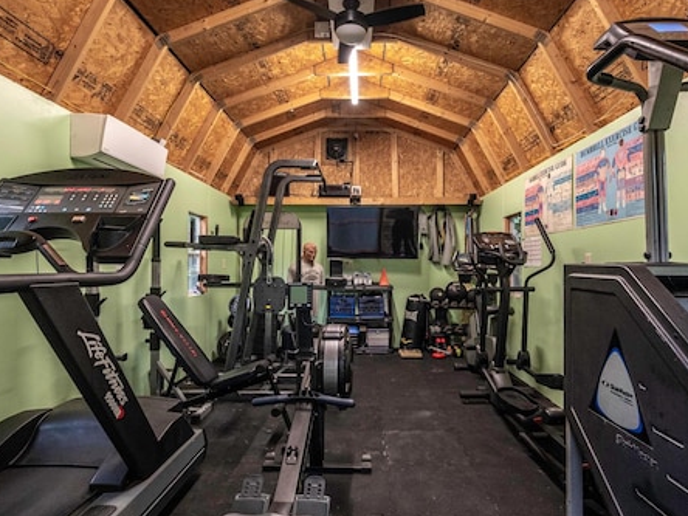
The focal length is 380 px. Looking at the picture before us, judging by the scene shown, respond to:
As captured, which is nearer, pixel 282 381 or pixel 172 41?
pixel 172 41

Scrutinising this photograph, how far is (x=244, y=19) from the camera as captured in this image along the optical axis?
3.40 meters

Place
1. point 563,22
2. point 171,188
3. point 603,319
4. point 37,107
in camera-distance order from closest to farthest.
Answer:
1. point 603,319
2. point 171,188
3. point 37,107
4. point 563,22

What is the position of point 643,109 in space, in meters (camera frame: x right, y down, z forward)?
(1.14, -0.56, 1.57)

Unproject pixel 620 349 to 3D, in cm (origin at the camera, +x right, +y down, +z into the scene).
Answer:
(87, 29, 124)

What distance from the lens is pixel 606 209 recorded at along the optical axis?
2909mm

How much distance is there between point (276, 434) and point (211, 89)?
359 cm

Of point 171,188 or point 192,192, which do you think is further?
point 192,192

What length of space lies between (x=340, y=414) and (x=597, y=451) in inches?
86.9

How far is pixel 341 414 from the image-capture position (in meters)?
3.22

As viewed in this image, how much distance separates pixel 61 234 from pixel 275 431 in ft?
6.55

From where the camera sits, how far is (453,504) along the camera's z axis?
2.02 m

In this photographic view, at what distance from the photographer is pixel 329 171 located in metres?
6.35

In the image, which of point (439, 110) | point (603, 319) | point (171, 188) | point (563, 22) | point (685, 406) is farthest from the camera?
point (439, 110)

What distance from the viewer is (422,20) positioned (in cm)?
354

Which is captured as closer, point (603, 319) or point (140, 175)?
point (603, 319)

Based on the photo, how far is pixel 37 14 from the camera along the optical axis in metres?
2.31

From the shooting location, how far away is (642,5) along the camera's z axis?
2523mm

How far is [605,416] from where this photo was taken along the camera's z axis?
4.28ft

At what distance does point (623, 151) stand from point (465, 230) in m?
3.42

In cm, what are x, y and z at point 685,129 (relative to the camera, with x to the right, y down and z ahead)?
(186, -69, 225)

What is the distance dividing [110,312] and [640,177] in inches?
154

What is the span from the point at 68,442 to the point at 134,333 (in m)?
1.46
